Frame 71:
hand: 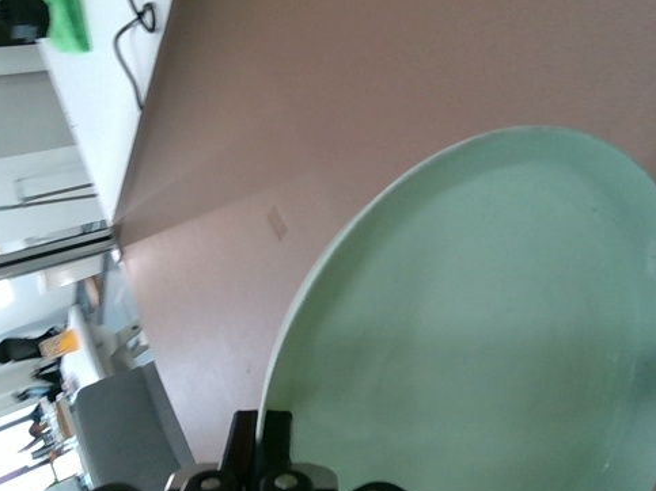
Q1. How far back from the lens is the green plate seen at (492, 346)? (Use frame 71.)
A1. 18 centimeters

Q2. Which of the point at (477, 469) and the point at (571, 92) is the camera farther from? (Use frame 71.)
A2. the point at (571, 92)

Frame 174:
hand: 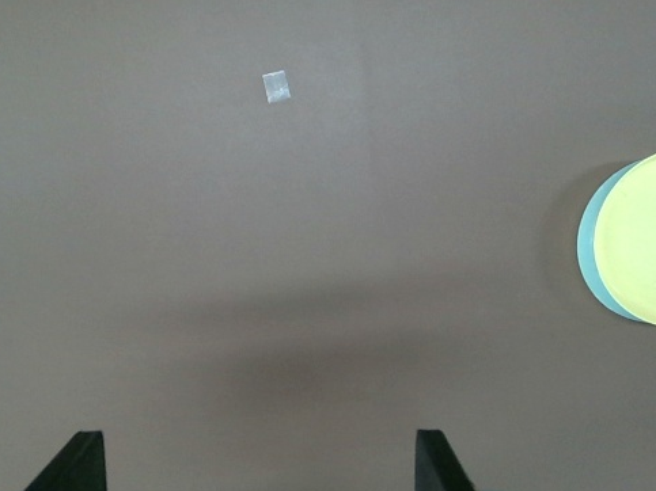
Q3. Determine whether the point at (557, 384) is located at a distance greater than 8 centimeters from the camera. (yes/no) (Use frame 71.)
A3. yes

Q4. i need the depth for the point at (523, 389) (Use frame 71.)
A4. 19 centimeters

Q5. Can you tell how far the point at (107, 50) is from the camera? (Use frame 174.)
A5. 54 centimeters

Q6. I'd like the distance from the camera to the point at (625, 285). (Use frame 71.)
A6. 19 centimeters

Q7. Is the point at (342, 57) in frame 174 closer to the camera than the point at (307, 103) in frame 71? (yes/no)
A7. no

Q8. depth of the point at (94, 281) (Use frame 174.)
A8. 57 centimeters

